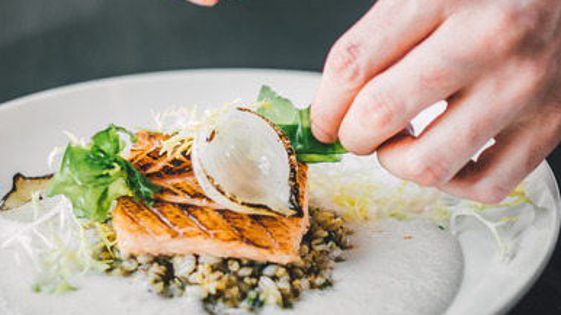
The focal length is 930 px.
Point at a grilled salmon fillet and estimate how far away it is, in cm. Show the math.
Location: (199, 215)
Edges: (121, 198), (300, 244)
Apparent size = sqrt((300 - 121)^2 + (244 - 198)^2) = 185 px
True size ≈ 7.7 cm
Depth = focal length * true size / apparent size = 930 * 7.7 / 185 = 38.7 cm
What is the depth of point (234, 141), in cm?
39.0
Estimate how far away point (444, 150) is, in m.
0.36
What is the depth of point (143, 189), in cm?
40.5
